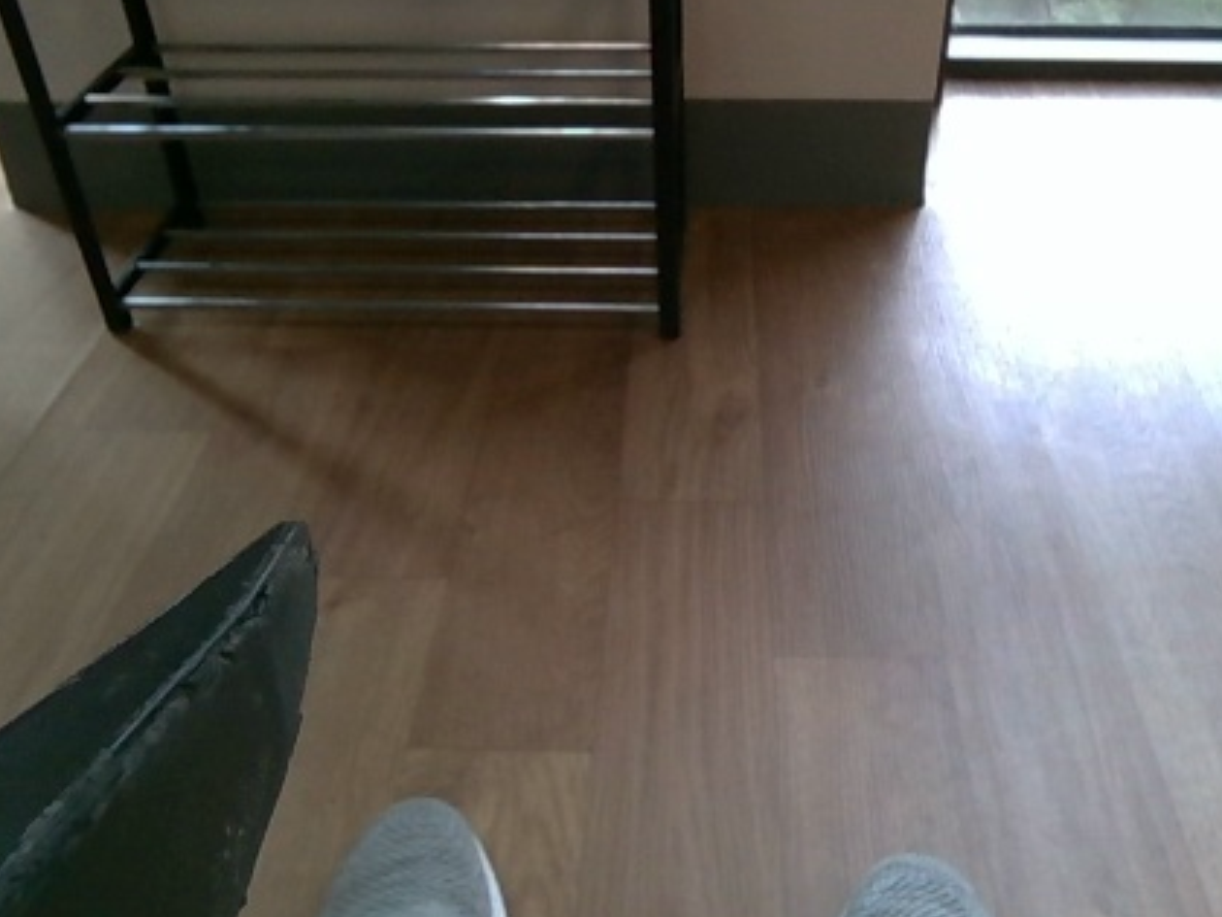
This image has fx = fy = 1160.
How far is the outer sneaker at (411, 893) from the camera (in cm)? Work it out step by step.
Actual span ≈ 7.7 cm
Endpoints: (330, 893), (498, 893)
Span in pixels = 498 − 330 = 168 px
Distance = focal length × actual span / span in pixels = 1160 × 7.7 / 168 = 53.2 cm
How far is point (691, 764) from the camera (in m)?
0.654
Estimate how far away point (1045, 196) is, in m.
1.221
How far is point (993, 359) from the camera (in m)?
0.974
